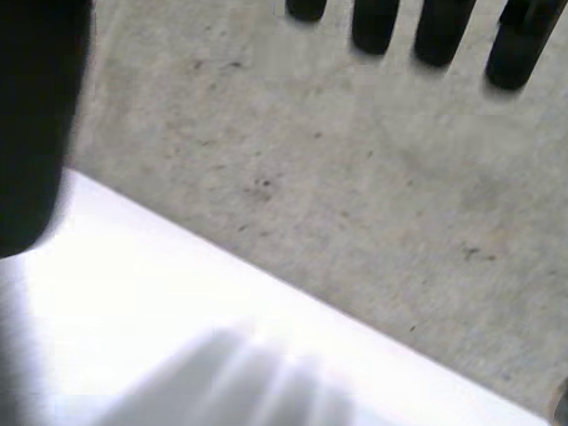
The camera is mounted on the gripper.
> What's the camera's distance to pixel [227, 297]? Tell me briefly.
Roughly 36.1 centimeters.
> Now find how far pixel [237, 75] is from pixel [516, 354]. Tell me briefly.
Looks like 36.7 centimeters.
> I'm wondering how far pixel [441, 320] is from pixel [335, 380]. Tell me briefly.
18.6 centimeters
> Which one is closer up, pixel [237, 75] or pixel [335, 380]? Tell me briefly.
Pixel [335, 380] sits closer.
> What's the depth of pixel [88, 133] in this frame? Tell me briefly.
About 50.6 centimeters.
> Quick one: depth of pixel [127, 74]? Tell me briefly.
Approximately 49.2 centimeters.
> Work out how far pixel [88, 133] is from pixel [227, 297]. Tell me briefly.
Roughly 25.9 centimeters.
